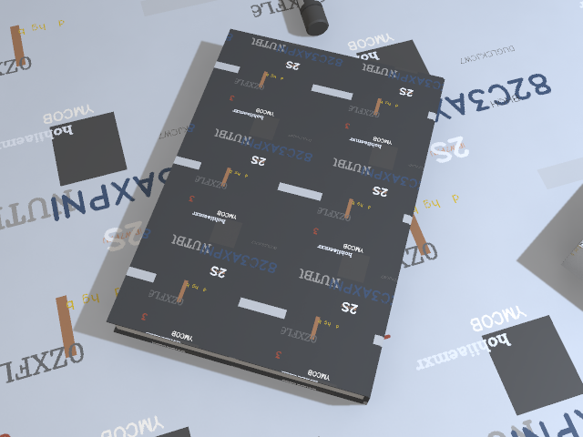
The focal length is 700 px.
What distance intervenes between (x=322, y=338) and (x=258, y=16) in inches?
8.83

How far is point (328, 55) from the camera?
0.420m

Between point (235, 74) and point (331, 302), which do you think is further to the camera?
point (235, 74)

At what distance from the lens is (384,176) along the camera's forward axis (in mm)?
383

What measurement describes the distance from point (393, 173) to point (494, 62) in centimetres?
11.7

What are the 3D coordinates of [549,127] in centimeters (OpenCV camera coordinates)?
(15.4, -5.5, 41.9)

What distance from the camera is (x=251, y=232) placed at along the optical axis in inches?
14.43

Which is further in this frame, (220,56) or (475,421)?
(220,56)

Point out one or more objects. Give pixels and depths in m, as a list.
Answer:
- book [285,216]: 0.371 m

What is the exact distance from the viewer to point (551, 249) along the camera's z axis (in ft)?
1.255

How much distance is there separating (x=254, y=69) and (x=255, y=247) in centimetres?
11.5

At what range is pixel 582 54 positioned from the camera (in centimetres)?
44.4

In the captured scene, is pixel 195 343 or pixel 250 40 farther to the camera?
pixel 250 40

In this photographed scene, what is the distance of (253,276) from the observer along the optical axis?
0.355 meters

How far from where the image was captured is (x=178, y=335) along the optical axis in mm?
341

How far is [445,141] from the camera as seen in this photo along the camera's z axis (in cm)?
41.3

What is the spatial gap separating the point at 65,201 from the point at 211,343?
0.125 m

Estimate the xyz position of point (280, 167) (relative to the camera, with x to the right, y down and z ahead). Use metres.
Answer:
(-0.006, -0.028, 0.384)
